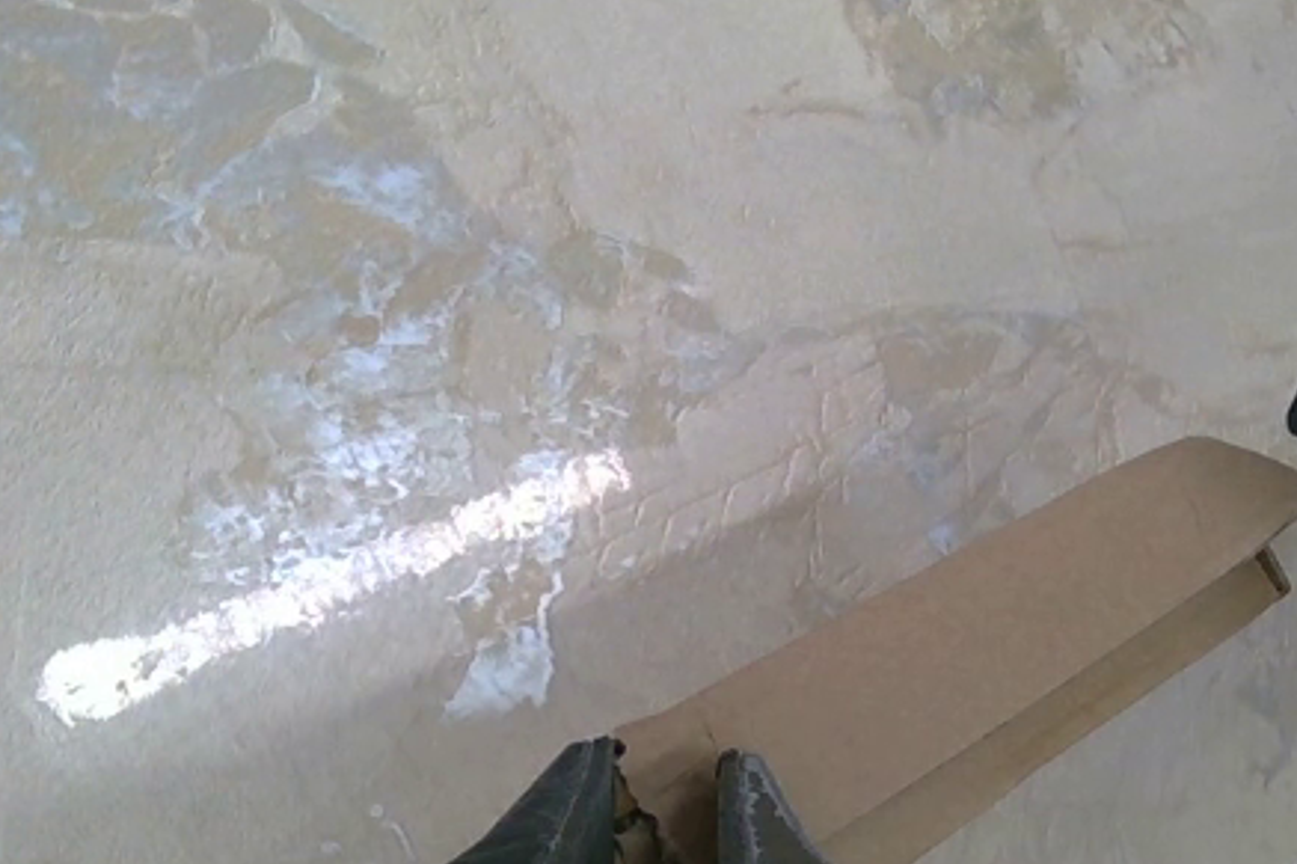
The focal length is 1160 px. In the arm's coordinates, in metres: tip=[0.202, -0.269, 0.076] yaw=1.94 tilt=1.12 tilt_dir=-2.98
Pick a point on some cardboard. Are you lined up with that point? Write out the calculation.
Cardboard: at (903, 714)
Where the gripper would land, going straight down: (664, 779)
Gap right in the picture ≈ 0.034 m
Gap up in the picture ≈ 0.009 m
Picture right, in the arm's axes = (cos(yaw), sin(yaw)) = (cos(1.94), sin(1.94)) = (-0.361, 0.933)
Picture up, in the arm's axes = (-sin(yaw), cos(yaw)) = (-0.933, -0.361)
Move = gap right × picture right + gap up × picture up = 0.034 × (-0.361, 0.933) + 0.009 × (-0.933, -0.361) = (-0.021, 0.028) m
New position = tip + move = (0.202, -0.269) + (-0.021, 0.028) = (0.181, -0.241) m
Length of the move = √((-0.021)² + 0.028²) = 0.035 m
Lined up (within 0.02 m)? 0.035 ≥ 0.02, so no
